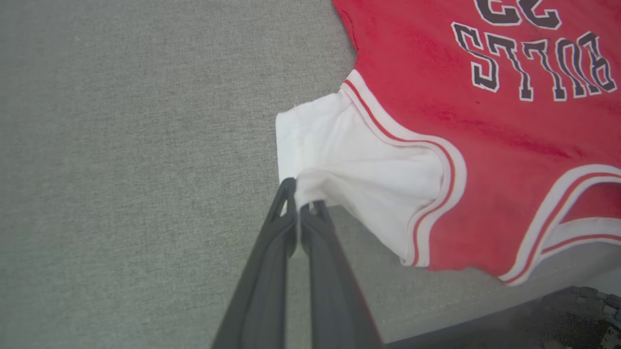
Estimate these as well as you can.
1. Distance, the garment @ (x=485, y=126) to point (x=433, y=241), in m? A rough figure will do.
0.09
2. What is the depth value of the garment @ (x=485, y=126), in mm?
169
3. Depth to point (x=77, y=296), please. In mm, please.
132
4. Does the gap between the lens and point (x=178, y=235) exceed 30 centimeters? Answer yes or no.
No.
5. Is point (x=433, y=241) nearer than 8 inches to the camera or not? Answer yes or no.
Yes.
